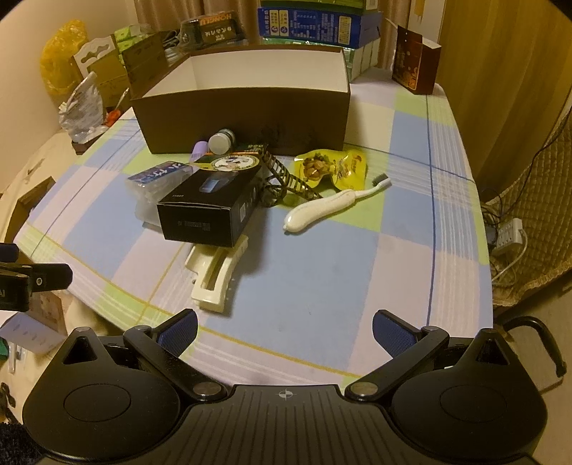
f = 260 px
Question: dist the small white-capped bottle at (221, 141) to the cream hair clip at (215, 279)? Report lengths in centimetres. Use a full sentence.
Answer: The distance separating the small white-capped bottle at (221, 141) and the cream hair clip at (215, 279) is roughly 20.3 cm.

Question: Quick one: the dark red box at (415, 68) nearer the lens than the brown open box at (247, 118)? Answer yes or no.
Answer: no

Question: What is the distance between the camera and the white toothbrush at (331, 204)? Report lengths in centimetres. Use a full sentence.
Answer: Looking through the camera, the white toothbrush at (331, 204) is about 32.7 cm away.

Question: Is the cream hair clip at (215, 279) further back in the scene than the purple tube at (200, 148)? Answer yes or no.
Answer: no

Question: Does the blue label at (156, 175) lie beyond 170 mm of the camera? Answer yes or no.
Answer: yes

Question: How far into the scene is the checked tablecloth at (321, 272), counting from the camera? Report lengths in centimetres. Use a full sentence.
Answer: From where the picture was taken, the checked tablecloth at (321, 272) is about 29.1 cm away.

